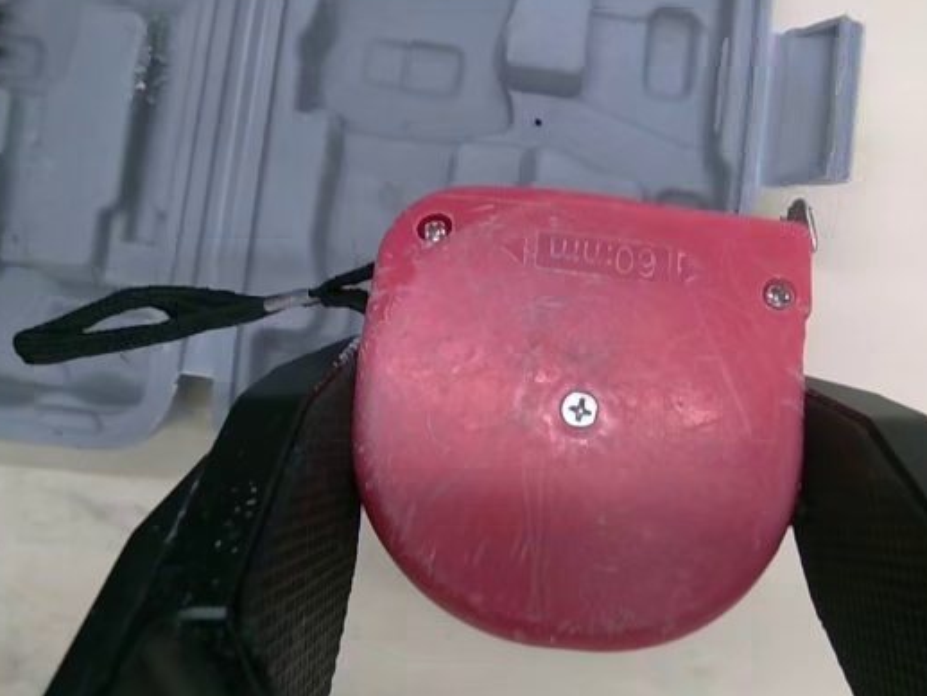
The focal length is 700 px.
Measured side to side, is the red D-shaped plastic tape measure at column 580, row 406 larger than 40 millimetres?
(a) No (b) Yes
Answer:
(b) Yes
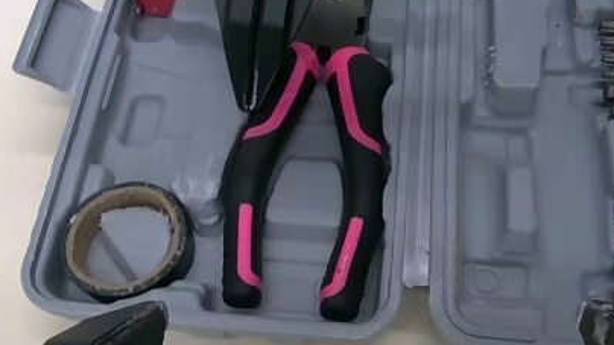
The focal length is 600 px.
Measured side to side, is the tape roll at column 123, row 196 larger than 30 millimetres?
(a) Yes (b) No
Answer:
(a) Yes
